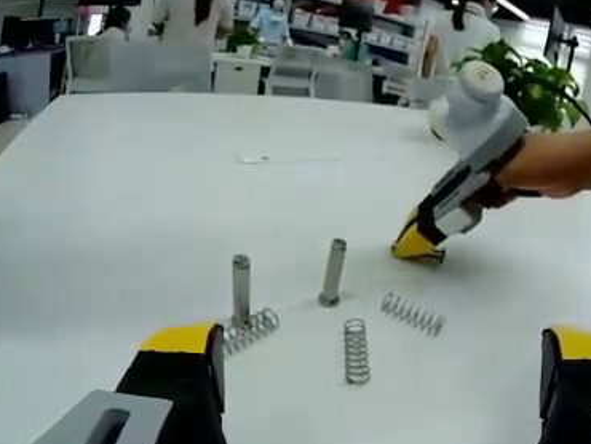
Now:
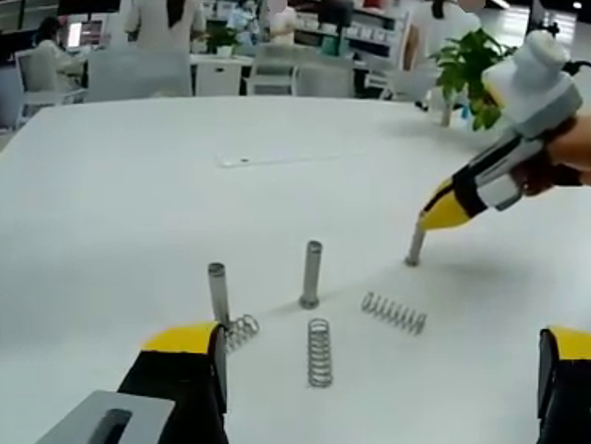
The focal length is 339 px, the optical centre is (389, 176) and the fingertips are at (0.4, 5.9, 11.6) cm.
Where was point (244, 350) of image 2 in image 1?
[261, 345]
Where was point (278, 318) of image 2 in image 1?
[297, 314]
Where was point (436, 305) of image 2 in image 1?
[453, 308]
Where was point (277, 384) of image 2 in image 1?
[293, 380]
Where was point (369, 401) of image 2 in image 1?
[385, 400]
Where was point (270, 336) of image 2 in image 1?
[289, 331]
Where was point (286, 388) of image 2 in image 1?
[301, 385]
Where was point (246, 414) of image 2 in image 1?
[261, 409]
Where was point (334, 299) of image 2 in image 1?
[355, 298]
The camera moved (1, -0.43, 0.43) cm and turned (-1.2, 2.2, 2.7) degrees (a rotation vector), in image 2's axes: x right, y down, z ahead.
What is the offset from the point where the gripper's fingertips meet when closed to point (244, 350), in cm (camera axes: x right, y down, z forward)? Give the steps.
Same point in image 1: (261, 345)
Lens distortion: too large to triangulate
Depth by eye ≈ 19.5 cm
Right of the camera ≈ -10.0 cm
Down from the camera ≈ 12.0 cm
Offset = (right, down, depth) - fingertips = (-10.0, 12.0, 19.5) - (0.4, 5.9, 11.6) = (-10.4, 6.1, 7.9) cm
Between the fingers? no
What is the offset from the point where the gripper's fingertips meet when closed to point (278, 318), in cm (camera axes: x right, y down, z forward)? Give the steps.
Same point in image 1: (297, 314)
Lens distortion: too large to triangulate
Depth by eye ≈ 23.3 cm
Right of the camera ≈ -8.5 cm
Down from the camera ≈ 10.9 cm
Offset = (right, down, depth) - fingertips = (-8.5, 10.9, 23.3) - (0.4, 5.9, 11.6) = (-8.9, 5.0, 11.7) cm
Between the fingers? no
